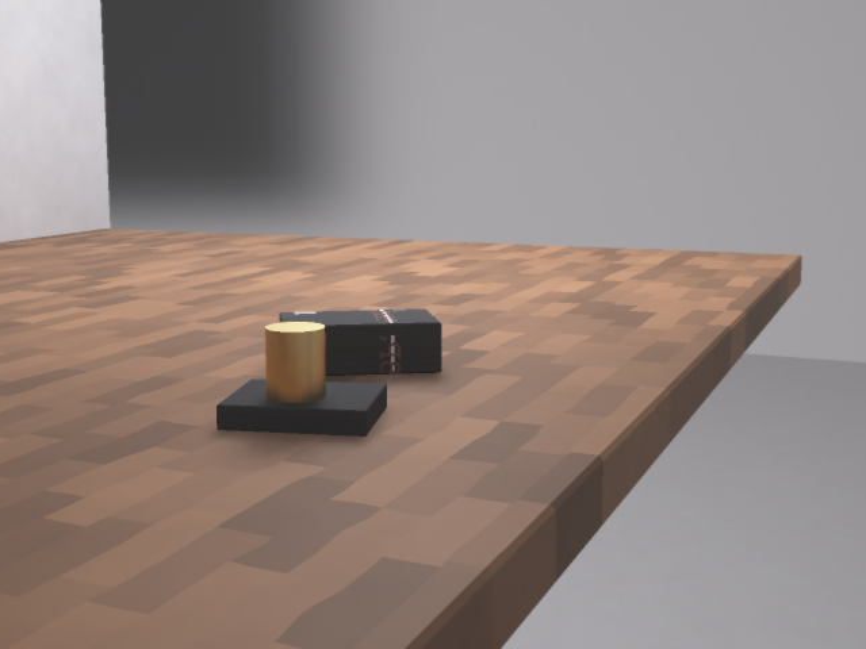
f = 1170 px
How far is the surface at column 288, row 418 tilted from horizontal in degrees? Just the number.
90
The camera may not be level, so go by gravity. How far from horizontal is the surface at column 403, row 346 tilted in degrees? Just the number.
90
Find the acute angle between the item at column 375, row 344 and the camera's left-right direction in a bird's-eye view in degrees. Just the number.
10
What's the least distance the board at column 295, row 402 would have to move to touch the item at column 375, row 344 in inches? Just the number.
2.1
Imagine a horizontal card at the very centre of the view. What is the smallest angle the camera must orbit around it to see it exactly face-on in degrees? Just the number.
80
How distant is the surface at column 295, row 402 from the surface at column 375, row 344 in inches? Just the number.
4.4
